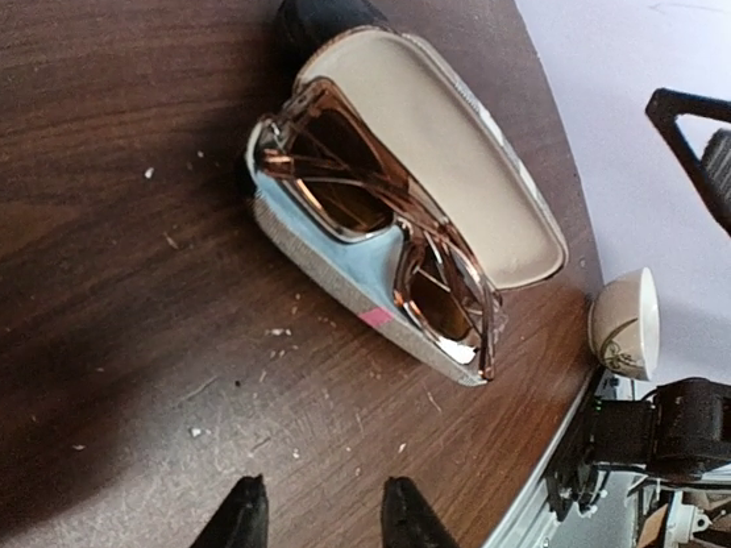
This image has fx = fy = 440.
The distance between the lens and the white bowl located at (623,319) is 34.7 centimeters.
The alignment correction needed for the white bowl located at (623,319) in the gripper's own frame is 27.8 centimeters to the right and 10.0 centimeters down.
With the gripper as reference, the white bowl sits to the right.
